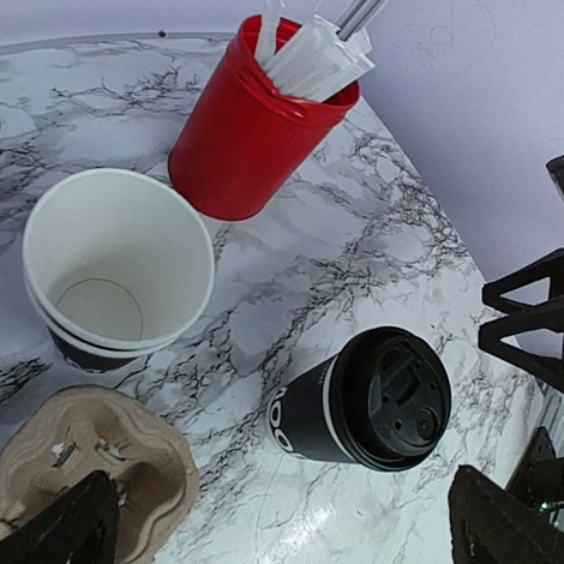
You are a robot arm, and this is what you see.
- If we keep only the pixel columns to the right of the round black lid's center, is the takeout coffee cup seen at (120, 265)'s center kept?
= no
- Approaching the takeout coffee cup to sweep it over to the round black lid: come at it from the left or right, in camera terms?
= left
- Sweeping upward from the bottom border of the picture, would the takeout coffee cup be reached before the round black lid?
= no
